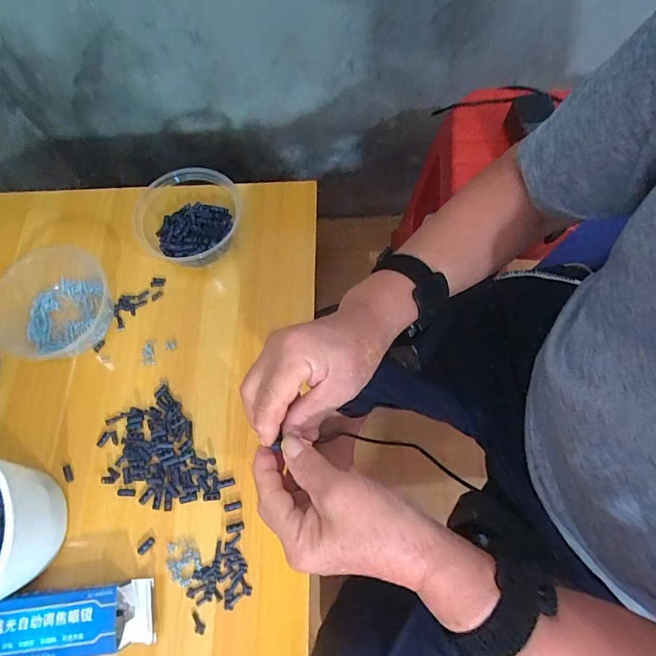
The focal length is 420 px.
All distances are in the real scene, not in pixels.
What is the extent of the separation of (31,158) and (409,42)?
29.31 inches

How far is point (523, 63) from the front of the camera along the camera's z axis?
2.748 feet

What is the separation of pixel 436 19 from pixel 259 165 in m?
0.45

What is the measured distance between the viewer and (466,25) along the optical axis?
2.494 ft

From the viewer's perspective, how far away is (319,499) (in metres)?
0.26

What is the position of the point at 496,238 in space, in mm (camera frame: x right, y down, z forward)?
(145, -75, 373)

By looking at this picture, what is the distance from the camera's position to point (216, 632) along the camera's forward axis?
1.281ft

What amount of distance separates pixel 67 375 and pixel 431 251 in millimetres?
441

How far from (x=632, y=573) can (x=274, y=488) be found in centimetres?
25.4

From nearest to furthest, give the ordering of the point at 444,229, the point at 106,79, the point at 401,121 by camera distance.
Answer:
the point at 444,229 → the point at 106,79 → the point at 401,121

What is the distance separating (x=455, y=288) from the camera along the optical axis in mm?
392

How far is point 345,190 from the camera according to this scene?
1097 millimetres

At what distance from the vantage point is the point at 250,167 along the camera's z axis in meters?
0.99

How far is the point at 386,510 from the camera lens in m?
0.26

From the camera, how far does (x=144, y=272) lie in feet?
1.77

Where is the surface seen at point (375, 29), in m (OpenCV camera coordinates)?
(0.077, -0.501, 0.734)

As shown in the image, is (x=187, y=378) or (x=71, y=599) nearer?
(x=71, y=599)

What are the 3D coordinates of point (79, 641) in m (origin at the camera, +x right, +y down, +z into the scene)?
(-0.230, 0.291, 0.361)

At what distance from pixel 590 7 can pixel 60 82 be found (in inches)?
37.28

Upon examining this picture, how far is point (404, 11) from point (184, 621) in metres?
0.90

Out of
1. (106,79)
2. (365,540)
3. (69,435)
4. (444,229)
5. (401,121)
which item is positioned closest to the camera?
(365,540)

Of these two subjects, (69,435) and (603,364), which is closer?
(603,364)
